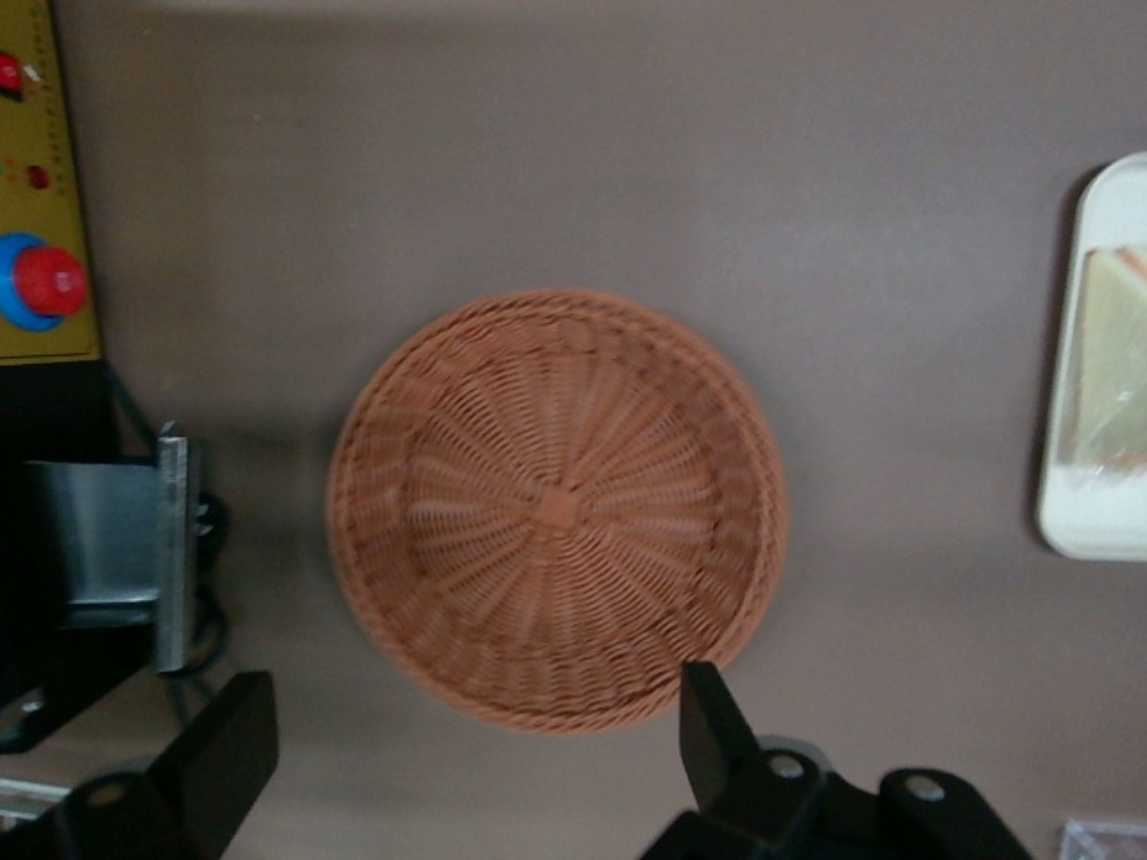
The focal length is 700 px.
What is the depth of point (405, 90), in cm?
45.9
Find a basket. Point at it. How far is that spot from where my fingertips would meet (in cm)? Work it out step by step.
Where the fingertips would meet: pixel (526, 661), depth ≈ 16.3 cm
Basket: pixel (560, 506), depth ≈ 48.9 cm
Ahead = object depth - fingertip depth = 48.9 - 16.3 = 32.6 cm
Right of the fingertips ≈ -0.1 cm
Down from the fingertips ≈ -0.5 cm
Distance = sqrt(ahead^2 + right^2 + down^2) = sqrt(32.6^2 + (-0.1)^2 + (-0.5)^2) = 32.6 cm
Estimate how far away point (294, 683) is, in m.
0.533
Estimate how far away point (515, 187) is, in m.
0.466
